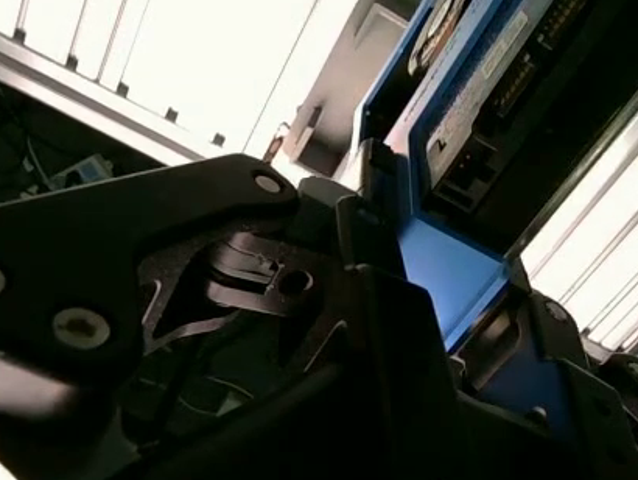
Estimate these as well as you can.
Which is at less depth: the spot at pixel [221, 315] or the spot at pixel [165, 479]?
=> spot at pixel [165, 479]
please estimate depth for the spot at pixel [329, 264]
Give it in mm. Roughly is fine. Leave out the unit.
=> 112
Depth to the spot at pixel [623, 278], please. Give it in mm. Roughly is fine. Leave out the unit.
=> 498
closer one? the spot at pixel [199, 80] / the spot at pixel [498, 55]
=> spot at pixel [498, 55]
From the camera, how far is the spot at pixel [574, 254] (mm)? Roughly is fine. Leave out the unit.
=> 493
